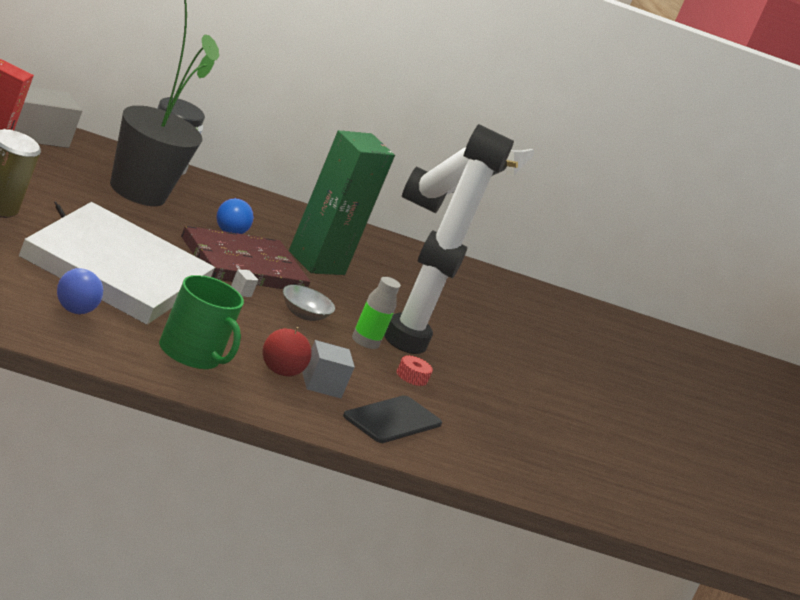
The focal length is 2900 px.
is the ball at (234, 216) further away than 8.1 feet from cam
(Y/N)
Y
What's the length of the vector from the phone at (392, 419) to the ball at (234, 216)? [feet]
about 1.7 feet
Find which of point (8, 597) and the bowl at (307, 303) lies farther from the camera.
point (8, 597)
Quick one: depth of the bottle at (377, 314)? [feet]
about 14.0 feet
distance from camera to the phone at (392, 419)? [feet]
about 13.5 feet
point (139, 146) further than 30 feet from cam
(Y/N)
N
